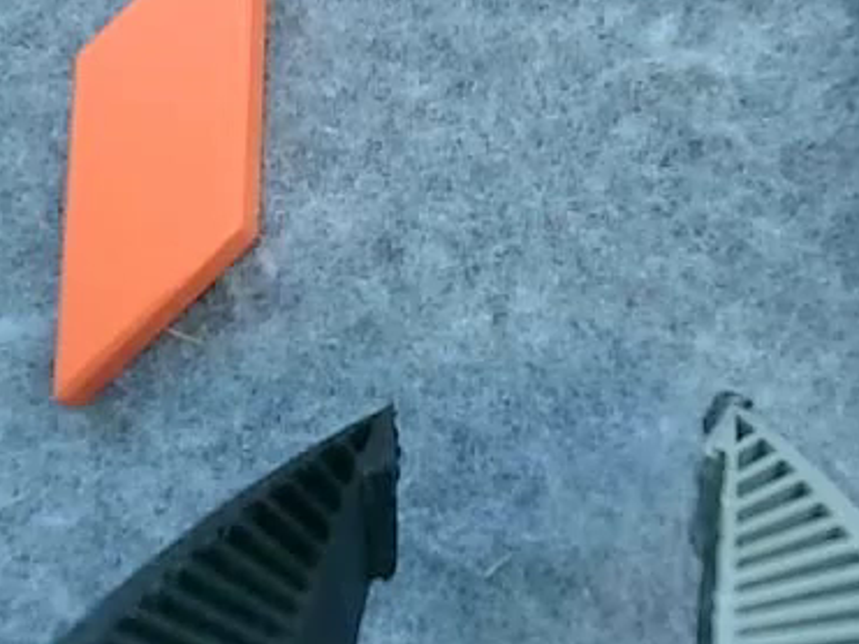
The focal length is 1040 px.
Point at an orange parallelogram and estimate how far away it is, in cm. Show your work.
Pixel: (158, 147)
Endpoints: (71, 145), (263, 156)
Size in pixels = √((263 - 71)² + (156 - 145)²) = 192 px
Physical size ≈ 2.6 cm
Depth = focal length × physical size / size in pixels = 1040 × 2.6 / 192 = 14.1 cm
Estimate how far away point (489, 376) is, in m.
0.14
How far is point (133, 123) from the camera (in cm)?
14.1
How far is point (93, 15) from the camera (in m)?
0.15
